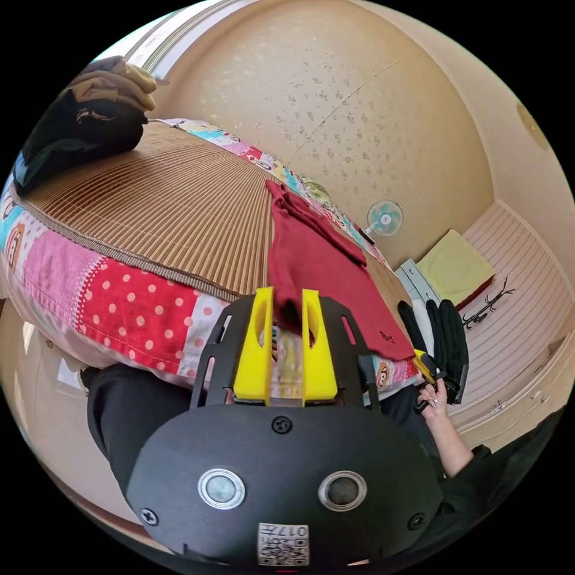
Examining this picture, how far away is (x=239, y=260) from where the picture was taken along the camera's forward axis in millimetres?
286

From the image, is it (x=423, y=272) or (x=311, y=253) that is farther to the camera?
(x=423, y=272)

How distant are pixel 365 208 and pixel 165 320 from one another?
2328mm

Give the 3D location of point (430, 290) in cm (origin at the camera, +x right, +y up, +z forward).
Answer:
(209.0, 4.1, 200.4)

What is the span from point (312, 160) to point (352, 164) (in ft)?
1.506

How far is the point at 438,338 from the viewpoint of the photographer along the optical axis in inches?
26.69

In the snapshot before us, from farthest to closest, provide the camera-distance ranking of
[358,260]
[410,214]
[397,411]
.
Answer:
[410,214] > [358,260] > [397,411]

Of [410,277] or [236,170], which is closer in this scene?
[236,170]

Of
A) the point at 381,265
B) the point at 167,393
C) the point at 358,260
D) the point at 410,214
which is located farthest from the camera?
the point at 410,214

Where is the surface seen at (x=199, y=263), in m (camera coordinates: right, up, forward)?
(-0.135, 0.044, 0.225)

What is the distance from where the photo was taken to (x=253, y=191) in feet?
1.736

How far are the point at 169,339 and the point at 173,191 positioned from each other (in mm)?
322

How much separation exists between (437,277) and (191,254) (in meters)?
3.068

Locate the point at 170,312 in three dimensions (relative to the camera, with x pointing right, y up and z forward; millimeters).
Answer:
(-141, -23, 168)

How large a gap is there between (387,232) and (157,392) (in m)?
2.205

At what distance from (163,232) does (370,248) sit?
5.600 ft

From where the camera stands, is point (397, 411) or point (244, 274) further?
point (397, 411)

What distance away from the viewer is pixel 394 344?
1.710ft

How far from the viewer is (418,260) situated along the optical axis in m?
2.523

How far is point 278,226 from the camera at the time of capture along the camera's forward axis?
0.464 m

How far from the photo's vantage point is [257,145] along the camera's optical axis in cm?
133.7

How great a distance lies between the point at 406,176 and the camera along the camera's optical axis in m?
1.517

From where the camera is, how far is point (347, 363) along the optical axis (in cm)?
7.3
